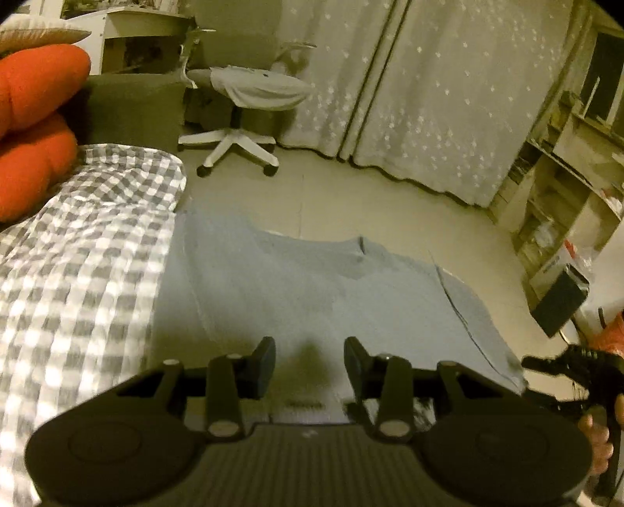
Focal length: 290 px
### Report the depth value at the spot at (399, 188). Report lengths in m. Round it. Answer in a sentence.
The depth of the spot at (399, 188) is 1.75 m.

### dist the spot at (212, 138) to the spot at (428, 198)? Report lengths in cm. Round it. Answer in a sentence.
The estimated distance from the spot at (428, 198) to the spot at (212, 138) is 138 cm.

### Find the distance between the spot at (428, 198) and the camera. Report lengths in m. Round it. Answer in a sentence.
Looking through the camera, the spot at (428, 198) is about 1.78 m away.

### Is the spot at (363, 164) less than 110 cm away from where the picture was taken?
Nope.

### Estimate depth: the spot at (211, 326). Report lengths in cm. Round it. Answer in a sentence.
The z-distance from the camera to the spot at (211, 326) is 23 cm.

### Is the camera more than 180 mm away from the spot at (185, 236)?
Yep.

